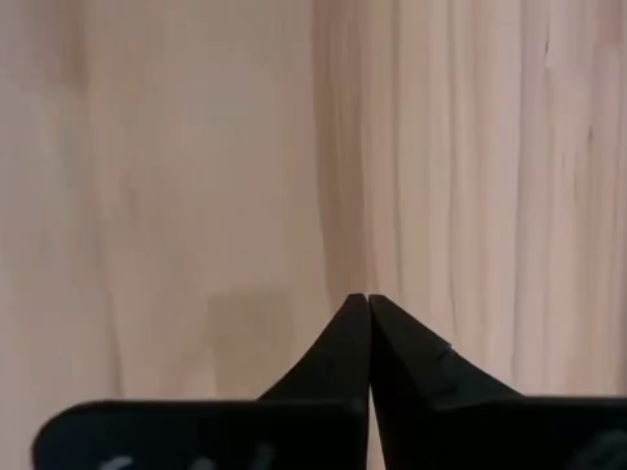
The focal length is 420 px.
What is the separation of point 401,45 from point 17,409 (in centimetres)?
28.0

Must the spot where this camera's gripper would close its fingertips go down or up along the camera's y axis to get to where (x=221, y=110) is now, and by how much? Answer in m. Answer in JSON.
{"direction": "up", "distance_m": 0.084}

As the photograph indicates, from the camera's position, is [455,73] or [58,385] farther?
[455,73]

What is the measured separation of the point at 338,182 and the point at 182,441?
0.713ft

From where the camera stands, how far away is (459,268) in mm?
282

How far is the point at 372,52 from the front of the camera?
24.1cm

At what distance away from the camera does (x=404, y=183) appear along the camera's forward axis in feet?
0.85

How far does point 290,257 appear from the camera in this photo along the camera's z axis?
24.3 centimetres

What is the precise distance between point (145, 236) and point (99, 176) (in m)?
0.04

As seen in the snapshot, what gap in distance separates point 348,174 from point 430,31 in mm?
100

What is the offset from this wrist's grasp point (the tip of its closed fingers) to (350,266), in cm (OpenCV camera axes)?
(0.8, 0.0, 14.8)

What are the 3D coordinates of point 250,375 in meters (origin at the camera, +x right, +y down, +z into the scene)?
(-0.036, 0.081, 0.245)

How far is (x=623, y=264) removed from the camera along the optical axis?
13.25 inches

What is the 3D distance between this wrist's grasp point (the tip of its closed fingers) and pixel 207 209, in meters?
0.14

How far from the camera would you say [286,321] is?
0.812 feet

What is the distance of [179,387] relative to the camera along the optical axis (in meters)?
0.23

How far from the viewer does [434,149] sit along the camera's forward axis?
26.3cm

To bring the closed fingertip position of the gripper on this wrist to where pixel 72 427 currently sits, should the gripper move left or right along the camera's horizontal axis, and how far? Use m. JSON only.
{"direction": "left", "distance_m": 0.035}

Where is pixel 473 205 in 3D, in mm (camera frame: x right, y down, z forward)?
(108, -20, 279)

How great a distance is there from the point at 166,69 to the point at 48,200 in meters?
0.08

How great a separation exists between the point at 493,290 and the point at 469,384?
257mm

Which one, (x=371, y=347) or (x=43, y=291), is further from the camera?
(x=43, y=291)

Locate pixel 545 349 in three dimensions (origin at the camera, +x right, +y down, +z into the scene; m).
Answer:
(0.181, 0.089, 0.320)

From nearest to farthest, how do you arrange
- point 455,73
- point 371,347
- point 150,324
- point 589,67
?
1. point 371,347
2. point 150,324
3. point 455,73
4. point 589,67

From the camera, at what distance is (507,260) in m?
0.29

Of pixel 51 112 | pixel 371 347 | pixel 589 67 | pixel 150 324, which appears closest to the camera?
pixel 371 347

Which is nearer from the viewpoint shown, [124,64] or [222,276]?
[124,64]
